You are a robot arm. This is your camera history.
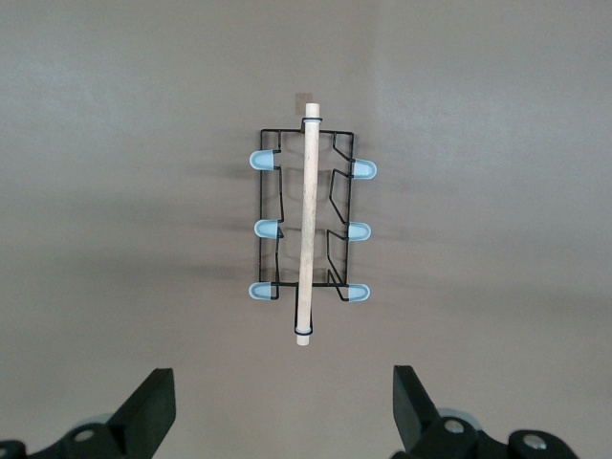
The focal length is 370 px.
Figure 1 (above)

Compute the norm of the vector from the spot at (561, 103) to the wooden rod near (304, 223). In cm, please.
43.2 cm
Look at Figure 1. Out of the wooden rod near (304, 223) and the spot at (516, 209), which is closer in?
The wooden rod near (304, 223)
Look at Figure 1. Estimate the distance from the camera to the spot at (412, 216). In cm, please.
55.2 cm
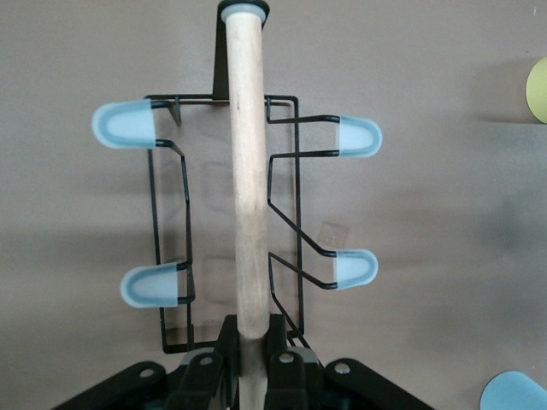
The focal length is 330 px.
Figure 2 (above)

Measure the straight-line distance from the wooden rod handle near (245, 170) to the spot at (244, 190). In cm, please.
0.8 cm
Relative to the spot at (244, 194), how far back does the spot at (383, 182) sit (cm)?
20.7 cm
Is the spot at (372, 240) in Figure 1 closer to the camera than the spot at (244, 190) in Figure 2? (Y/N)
N
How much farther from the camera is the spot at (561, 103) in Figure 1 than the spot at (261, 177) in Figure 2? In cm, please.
39.6 cm
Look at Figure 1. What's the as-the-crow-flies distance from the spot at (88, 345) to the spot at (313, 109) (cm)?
51.1 cm
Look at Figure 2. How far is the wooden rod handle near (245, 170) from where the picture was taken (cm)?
12.8 cm
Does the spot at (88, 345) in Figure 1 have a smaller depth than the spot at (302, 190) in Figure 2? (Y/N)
N
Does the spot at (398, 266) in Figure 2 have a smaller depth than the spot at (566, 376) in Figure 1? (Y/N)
Y
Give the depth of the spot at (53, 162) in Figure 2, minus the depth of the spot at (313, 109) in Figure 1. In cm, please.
-7.3 cm
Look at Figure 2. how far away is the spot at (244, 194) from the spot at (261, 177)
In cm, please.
0.9 cm
